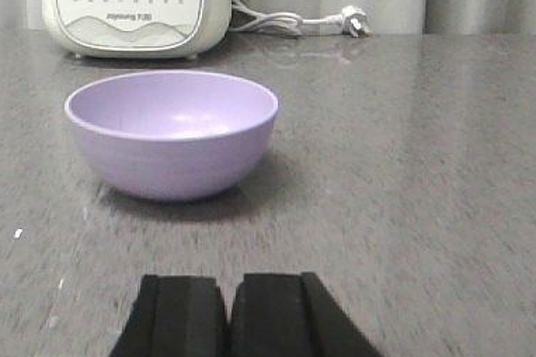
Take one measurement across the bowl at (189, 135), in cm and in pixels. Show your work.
Real size ≈ 11.3 cm
Endpoints: (76, 135), (270, 135)
Size in the image = 270 − 76 = 194 px
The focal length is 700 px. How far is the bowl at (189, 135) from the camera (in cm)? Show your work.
Distance = focal length × real size / size in the image = 700 × 11.3 / 194 = 40.8 cm
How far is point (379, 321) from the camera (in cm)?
32.3
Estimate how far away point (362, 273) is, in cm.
36.1
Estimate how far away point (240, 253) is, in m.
0.378
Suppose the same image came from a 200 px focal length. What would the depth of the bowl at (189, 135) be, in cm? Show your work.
Distance = focal length × real size / size in the image = 200 × 11.3 / 194 = 11.6 cm
